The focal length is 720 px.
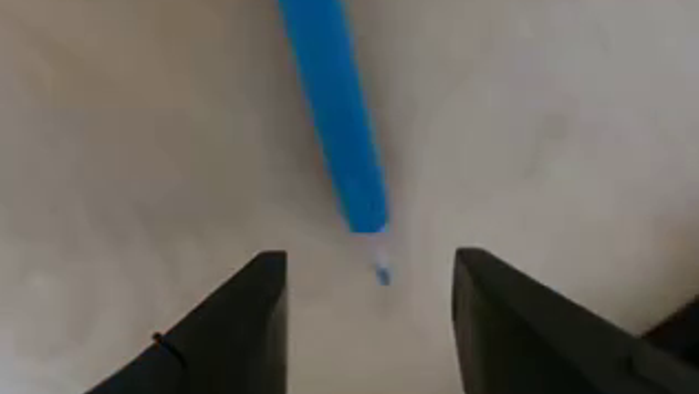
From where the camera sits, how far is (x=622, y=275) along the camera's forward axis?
14.9 cm

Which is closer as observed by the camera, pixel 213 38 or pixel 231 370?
pixel 231 370

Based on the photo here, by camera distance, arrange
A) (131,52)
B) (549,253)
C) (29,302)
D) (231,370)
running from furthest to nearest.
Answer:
(549,253) → (29,302) → (131,52) → (231,370)

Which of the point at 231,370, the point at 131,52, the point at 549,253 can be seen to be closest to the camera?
the point at 231,370

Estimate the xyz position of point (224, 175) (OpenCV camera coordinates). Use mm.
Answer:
(-20, -3, 112)

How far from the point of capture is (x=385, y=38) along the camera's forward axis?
10.5cm

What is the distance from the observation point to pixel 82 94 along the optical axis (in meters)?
0.10

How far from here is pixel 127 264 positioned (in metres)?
0.12

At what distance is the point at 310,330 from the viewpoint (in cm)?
13.6

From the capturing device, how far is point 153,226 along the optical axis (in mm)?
114

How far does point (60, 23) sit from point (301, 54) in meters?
0.03

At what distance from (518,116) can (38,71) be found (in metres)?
0.07

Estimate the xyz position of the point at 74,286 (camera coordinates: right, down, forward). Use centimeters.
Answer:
(-4.6, 1.5, 11.7)

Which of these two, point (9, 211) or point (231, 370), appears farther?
point (9, 211)

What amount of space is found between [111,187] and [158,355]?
45mm

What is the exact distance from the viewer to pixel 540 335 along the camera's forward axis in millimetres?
77

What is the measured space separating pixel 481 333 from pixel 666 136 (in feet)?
0.20

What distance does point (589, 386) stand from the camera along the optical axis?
6.7 cm

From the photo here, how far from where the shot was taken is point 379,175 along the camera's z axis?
0.381ft

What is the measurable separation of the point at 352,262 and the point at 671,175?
6.2 cm

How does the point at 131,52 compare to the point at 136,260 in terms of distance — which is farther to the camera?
the point at 136,260

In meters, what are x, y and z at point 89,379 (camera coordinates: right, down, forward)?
(-0.048, 0.034, 0.130)
